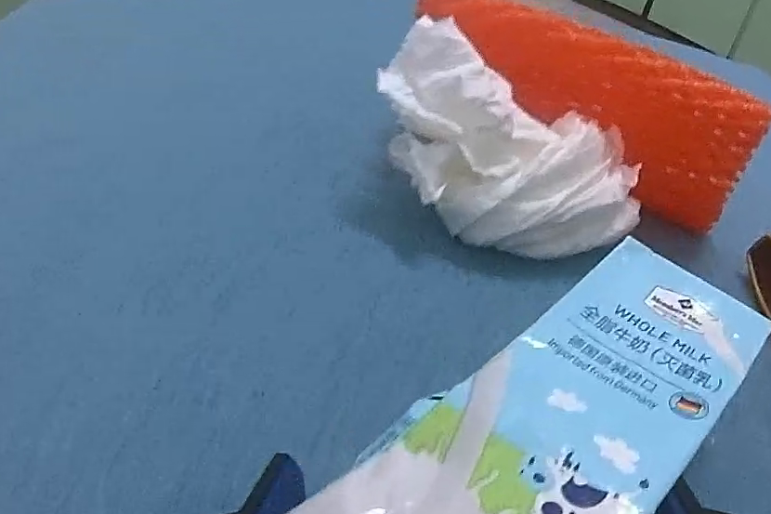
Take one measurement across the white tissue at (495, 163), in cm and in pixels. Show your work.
Real span ≈ 4.3 cm
Endpoints: (449, 230), (529, 116)
Span in pixels = √((529 - 449)² + (230 - 116)²) = 139 px
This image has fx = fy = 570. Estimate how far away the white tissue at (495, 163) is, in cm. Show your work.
Depth = focal length · real span / span in pixels = 570 · 4.3 / 139 = 17.6 cm
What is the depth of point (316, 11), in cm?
28.9
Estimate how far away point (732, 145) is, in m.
0.171
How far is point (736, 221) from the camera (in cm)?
23.3
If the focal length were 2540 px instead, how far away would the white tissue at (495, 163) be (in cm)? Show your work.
Depth = focal length · real span / span in pixels = 2540 · 4.3 / 139 = 78.6 cm
